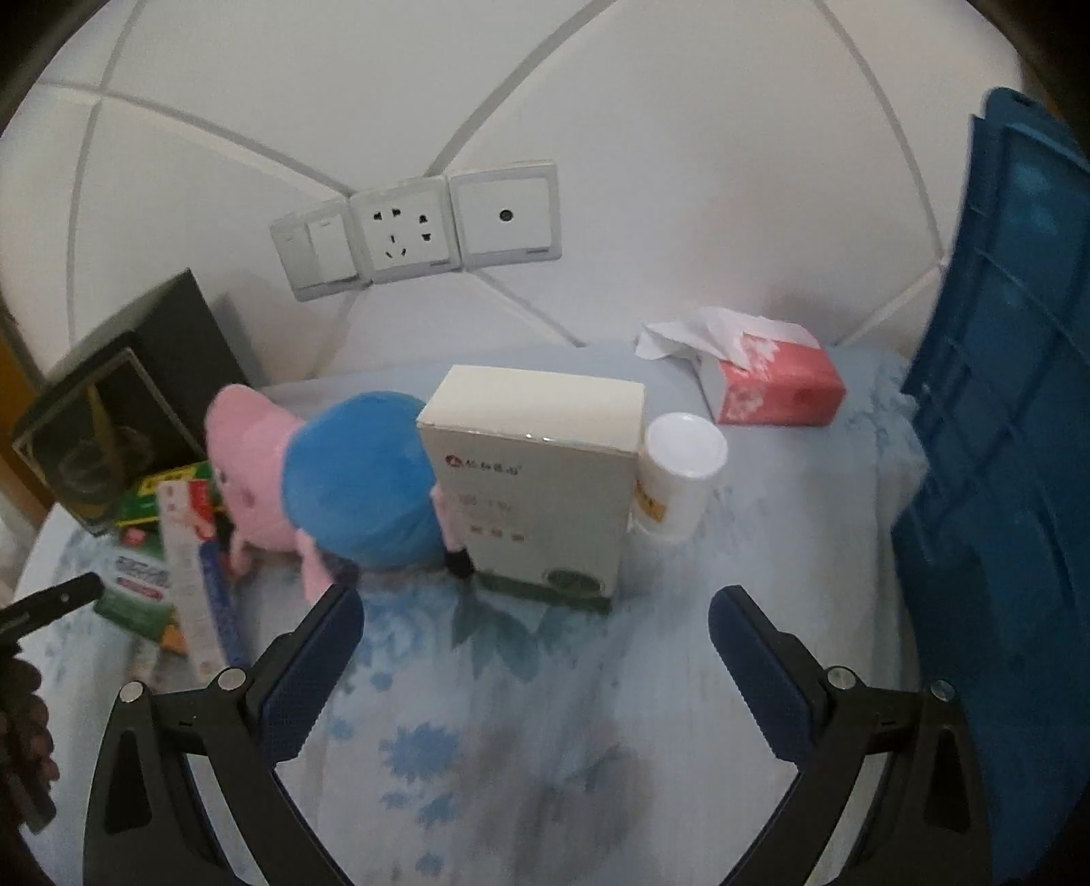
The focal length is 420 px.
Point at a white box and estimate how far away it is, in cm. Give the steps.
Pixel: (539, 478)
Edges: (432, 469), (633, 497)
Size in the image = sqrt((633 - 432)^2 + (497 - 469)^2) = 203 px
True size: about 7.5 cm
Distance = focal length * true size / size in the image = 420 * 7.5 / 203 = 15.5 cm
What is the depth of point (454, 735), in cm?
18.8
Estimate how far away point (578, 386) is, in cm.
14.2
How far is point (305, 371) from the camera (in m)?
0.401
